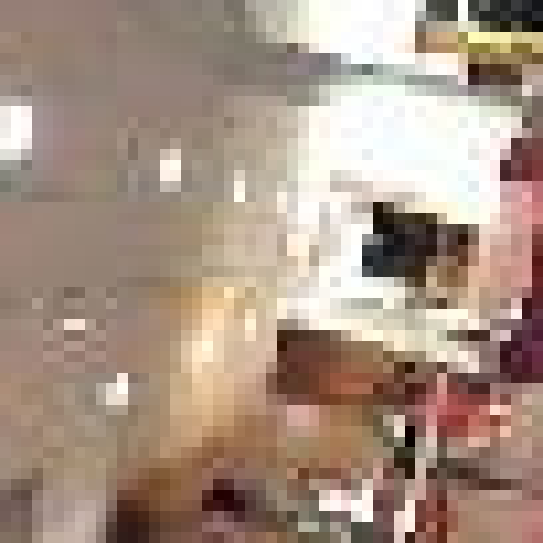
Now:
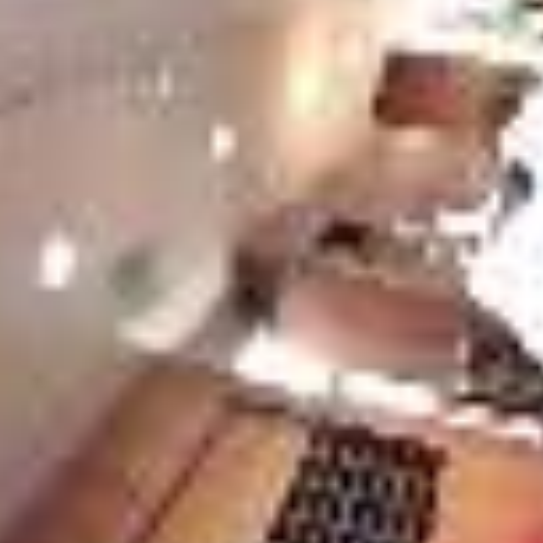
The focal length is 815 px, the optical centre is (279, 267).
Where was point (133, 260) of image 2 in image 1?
[19, 490]
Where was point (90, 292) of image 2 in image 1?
out of view
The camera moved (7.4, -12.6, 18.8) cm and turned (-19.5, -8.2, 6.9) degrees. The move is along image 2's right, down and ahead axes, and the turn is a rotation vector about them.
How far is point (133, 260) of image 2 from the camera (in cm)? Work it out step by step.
Match in image 1: (19, 490)
Lens distortion: too large to triangulate
Depth by eye ≈ 377.2 cm
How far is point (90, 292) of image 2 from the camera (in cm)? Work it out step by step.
Match in image 1: out of view, so can't triangulate
Depth by eye ≈ 352.0 cm
